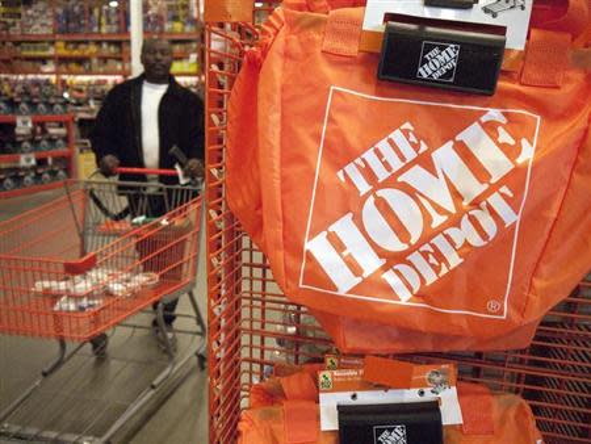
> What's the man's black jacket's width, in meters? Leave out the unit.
0.60
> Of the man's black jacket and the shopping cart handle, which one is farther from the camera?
man's black jacket
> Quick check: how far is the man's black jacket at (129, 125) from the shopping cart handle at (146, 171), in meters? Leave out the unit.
0.85
